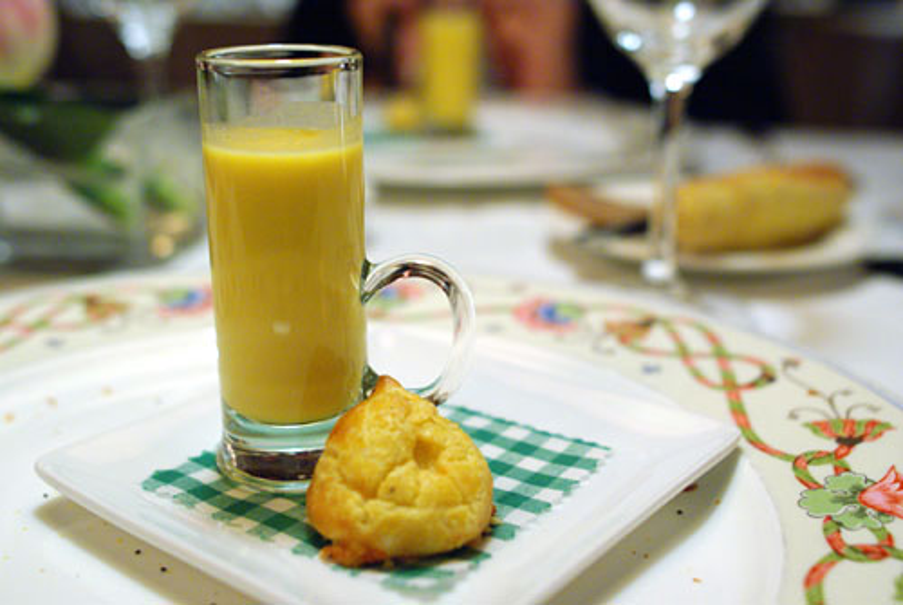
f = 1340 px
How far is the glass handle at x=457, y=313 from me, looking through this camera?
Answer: About 0.334 meters
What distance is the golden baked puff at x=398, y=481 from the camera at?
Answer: About 0.293 meters
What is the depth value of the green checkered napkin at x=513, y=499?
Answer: About 0.313 meters
